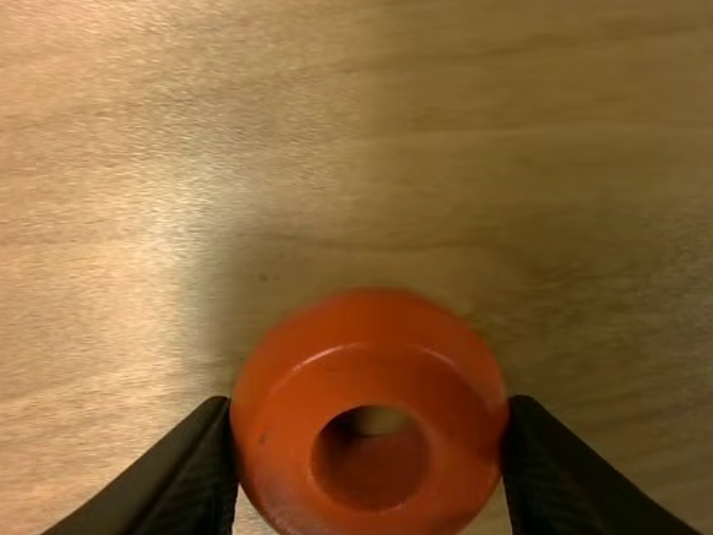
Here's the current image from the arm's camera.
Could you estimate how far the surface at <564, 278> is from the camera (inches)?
The camera is separated from the surface at <564, 278> by 3.8 in.

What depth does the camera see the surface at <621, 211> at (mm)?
The surface at <621, 211> sits 93 mm from the camera.

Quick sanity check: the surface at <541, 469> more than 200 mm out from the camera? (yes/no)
no

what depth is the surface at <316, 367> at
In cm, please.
The camera is separated from the surface at <316, 367> by 8.3 cm.

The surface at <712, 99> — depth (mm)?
From the lens, the surface at <712, 99> is about 88 mm away.

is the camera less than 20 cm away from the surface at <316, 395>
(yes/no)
yes

